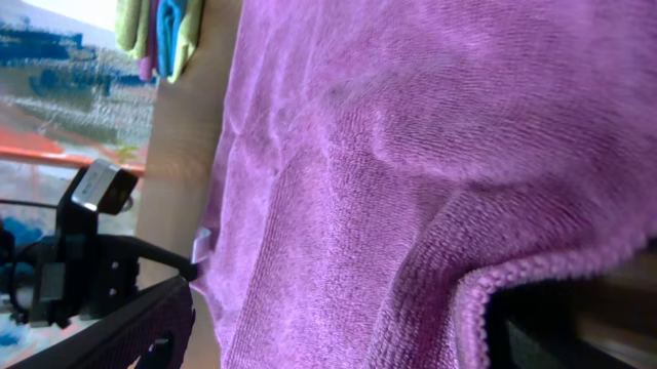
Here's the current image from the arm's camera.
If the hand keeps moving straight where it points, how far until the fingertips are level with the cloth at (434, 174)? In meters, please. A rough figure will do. 0.02
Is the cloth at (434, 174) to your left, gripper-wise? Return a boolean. False
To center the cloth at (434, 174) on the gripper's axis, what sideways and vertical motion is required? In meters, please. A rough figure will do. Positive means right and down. 0.03, -0.03
